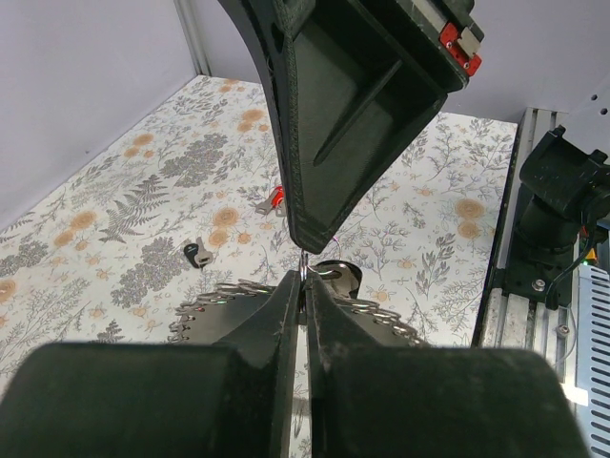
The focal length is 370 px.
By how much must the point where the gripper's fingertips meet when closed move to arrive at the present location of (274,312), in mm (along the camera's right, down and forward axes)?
(-5, 3, -49)

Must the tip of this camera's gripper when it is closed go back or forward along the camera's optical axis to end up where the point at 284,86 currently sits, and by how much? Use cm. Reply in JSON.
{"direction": "back", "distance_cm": 2.0}

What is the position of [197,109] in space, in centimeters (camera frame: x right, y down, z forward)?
(-23.2, -26.4, 78.4)

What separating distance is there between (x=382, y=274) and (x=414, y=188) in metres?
0.17

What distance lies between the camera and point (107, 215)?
59.2cm

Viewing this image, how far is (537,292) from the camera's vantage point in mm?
423

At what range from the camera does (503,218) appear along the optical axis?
50.8 centimetres

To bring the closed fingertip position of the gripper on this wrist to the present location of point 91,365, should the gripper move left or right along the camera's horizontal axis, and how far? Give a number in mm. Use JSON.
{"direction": "left", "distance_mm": 16}

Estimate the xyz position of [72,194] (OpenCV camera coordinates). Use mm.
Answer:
(-406, -69, 636)

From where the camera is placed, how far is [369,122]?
0.476ft

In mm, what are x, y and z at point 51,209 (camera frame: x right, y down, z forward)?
(-429, -41, 616)

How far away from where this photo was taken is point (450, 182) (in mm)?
564

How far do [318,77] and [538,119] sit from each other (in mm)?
667

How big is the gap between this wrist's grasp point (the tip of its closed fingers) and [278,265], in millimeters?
348

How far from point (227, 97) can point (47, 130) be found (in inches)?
13.54

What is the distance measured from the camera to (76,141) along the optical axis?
2.266ft

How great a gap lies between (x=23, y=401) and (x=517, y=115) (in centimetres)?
81.8

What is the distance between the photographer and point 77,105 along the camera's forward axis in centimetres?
67.2

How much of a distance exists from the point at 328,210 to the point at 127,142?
70.6 centimetres

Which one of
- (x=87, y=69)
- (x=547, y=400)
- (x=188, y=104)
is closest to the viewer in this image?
(x=547, y=400)

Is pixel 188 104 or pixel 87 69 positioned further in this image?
pixel 188 104

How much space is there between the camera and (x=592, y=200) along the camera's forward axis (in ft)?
1.19

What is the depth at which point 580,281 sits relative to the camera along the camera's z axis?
435 millimetres

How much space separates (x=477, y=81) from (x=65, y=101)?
748 millimetres

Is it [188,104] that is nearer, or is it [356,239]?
[356,239]

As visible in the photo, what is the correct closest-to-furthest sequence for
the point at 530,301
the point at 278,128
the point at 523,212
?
the point at 278,128
the point at 530,301
the point at 523,212

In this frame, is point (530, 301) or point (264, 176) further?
point (264, 176)
